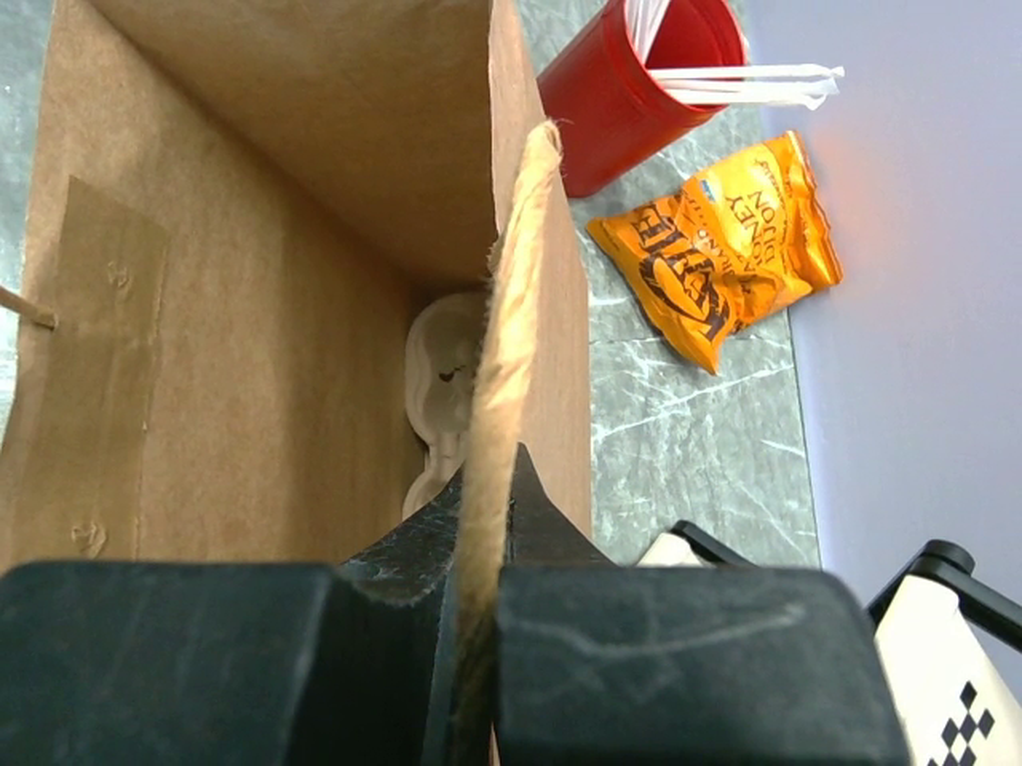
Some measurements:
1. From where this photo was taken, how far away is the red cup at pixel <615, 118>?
The red cup at pixel <615, 118> sits about 43.1 cm away.
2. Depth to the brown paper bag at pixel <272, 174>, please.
About 26.1 cm from the camera.
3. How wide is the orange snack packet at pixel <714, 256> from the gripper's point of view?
Looks like 14.4 cm.
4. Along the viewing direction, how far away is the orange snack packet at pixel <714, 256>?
53.7 cm or so.
